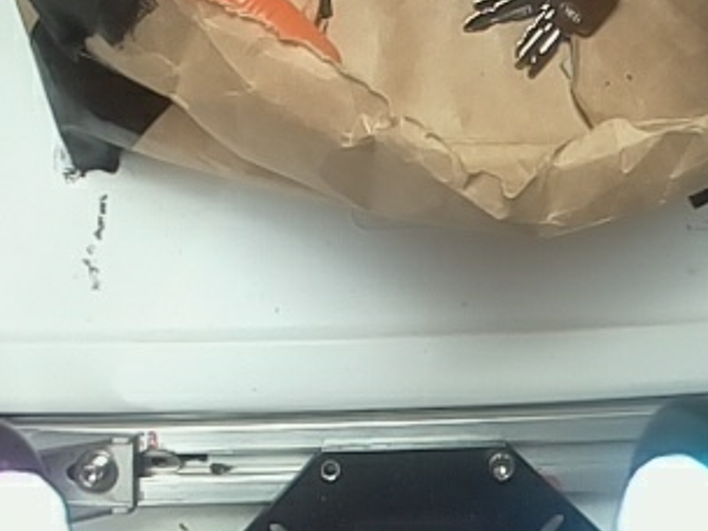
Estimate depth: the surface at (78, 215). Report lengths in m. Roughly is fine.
0.29 meters
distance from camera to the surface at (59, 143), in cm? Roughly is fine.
29 centimeters
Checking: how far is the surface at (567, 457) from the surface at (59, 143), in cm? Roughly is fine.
23 centimeters
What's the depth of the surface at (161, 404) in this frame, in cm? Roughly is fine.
29 centimeters
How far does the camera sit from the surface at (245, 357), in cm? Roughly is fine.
29 centimeters
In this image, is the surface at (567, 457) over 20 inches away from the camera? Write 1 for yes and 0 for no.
0
